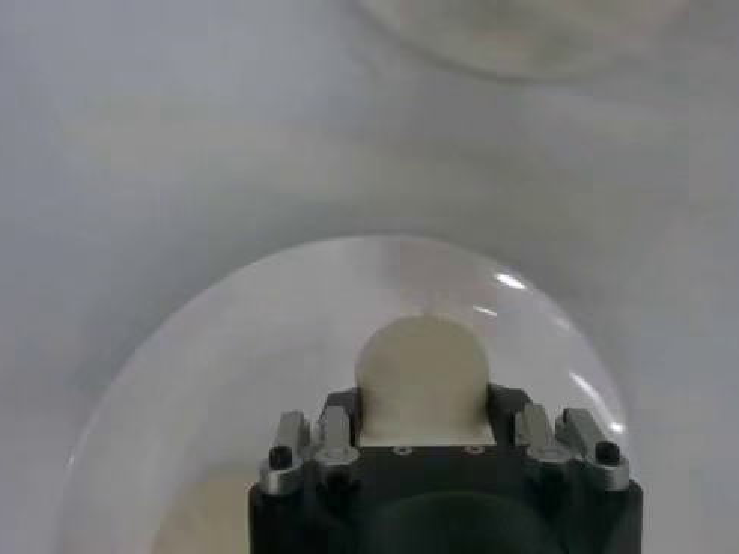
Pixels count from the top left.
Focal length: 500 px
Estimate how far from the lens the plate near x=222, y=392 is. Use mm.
274 millimetres
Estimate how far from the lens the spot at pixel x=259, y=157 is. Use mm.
289 millimetres
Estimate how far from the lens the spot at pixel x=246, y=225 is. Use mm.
286 millimetres
